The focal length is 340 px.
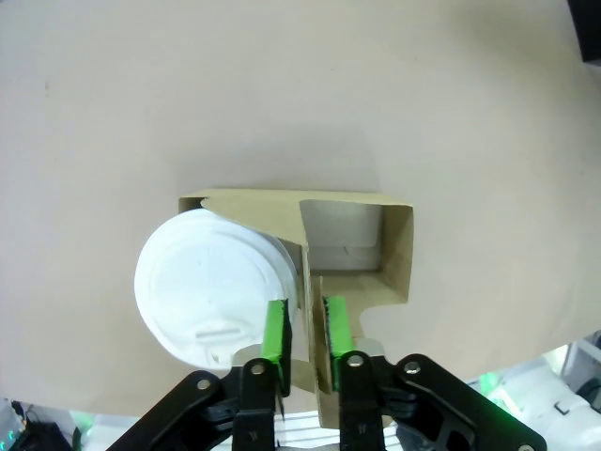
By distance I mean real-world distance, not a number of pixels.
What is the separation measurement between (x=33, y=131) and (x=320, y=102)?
330 mm

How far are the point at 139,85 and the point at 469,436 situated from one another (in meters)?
0.370

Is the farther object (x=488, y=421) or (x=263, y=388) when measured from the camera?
(x=263, y=388)

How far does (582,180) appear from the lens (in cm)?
35.0

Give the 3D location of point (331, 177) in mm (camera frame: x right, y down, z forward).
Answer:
(31, -52, 330)

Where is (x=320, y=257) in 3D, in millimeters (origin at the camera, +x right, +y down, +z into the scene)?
(21, 28, 344)

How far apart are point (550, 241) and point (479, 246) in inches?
4.80

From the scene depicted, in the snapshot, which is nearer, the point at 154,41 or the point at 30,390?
the point at 154,41

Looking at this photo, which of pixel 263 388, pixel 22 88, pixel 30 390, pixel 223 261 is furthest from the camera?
pixel 30 390

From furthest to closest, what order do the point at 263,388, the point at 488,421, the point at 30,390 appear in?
the point at 30,390
the point at 263,388
the point at 488,421

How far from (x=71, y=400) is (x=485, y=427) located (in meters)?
0.514

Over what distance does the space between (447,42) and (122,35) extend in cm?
35.0

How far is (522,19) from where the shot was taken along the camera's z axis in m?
0.304

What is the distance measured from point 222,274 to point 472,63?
34.2 cm

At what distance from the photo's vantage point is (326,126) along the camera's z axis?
1.050 ft

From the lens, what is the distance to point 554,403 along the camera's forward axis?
45.2 cm

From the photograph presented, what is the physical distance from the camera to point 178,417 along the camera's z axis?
8.2cm

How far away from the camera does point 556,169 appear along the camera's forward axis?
13.53 inches

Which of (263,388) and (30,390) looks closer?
(263,388)

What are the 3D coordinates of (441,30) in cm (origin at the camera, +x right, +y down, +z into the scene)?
(15.5, -21.8, 30.5)

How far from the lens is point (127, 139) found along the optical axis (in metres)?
0.309

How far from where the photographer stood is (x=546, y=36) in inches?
12.15

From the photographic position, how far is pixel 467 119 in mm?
326
